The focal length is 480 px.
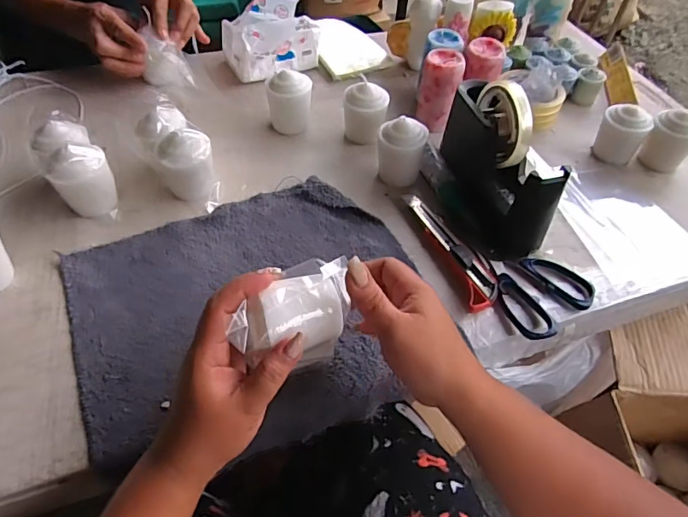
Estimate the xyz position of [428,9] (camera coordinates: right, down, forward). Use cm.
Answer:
(12.1, -35.8, 68.1)

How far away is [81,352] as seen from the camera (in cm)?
42.3

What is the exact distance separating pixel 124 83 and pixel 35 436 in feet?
1.65

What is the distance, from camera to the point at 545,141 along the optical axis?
65.3 centimetres

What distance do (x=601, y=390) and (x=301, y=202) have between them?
1.308ft

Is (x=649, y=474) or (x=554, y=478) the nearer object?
(x=554, y=478)

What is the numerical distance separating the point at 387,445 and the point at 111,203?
401 mm

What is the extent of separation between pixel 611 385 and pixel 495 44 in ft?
1.46

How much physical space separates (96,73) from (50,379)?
0.48 m

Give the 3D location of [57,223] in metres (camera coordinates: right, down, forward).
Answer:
(-0.303, -0.038, 0.518)

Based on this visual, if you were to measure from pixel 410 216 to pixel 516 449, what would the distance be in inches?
11.31

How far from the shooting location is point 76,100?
2.155 feet

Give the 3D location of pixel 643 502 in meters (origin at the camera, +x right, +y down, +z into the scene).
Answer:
(0.186, 0.151, 0.302)

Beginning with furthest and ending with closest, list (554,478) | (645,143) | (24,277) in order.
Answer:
(645,143) → (24,277) → (554,478)

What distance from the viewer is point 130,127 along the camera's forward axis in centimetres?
55.0

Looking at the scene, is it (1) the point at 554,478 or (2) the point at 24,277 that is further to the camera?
(2) the point at 24,277

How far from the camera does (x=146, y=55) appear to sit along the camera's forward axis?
2.105ft

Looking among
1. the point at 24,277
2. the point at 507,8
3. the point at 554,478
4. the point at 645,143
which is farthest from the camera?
the point at 507,8

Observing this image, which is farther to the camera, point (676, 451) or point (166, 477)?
point (676, 451)

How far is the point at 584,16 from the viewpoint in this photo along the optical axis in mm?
2145

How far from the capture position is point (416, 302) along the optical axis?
1.093 ft

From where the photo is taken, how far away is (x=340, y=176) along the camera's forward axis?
591mm

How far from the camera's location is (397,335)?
1.032 ft
